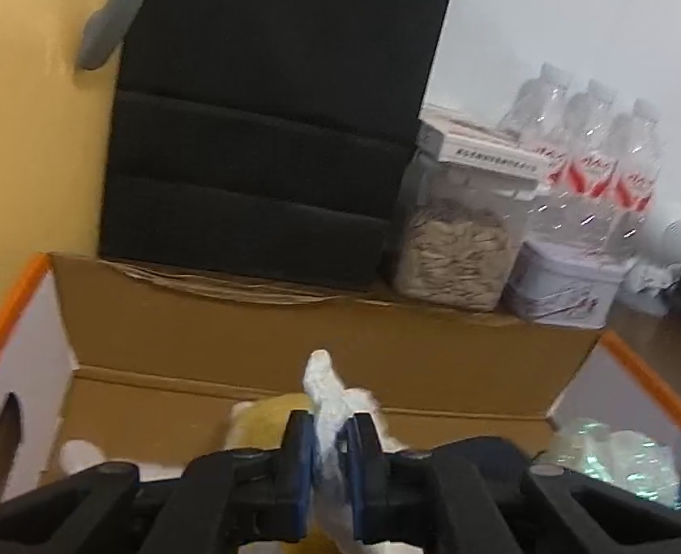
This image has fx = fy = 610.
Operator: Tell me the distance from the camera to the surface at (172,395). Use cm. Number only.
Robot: 30.9
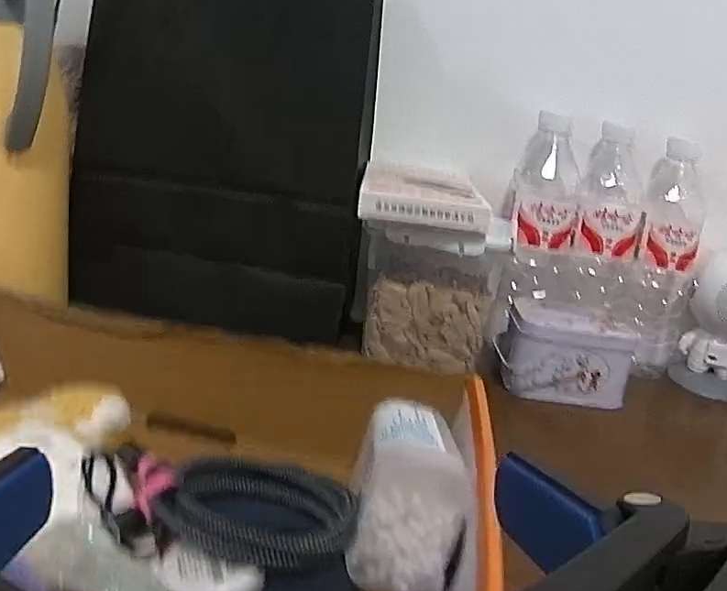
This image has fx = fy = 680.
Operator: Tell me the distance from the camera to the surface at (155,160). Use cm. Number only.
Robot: 55.1
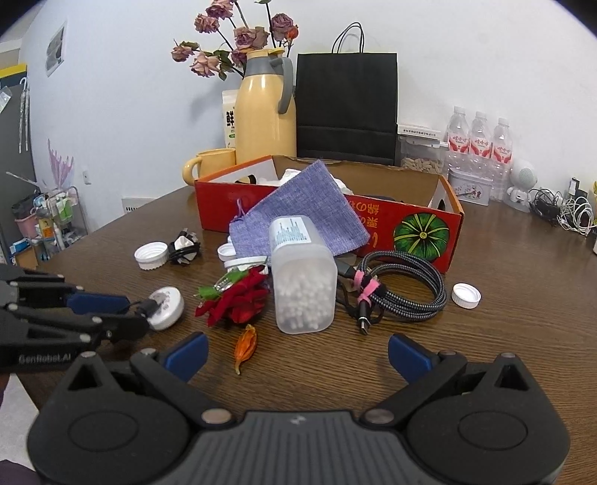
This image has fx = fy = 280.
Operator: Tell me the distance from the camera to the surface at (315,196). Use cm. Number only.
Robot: 27.8
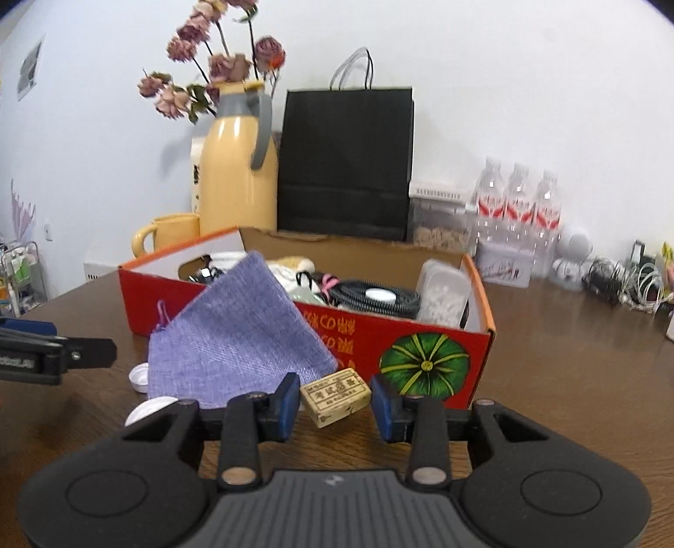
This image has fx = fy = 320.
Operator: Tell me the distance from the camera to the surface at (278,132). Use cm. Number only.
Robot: 61.1
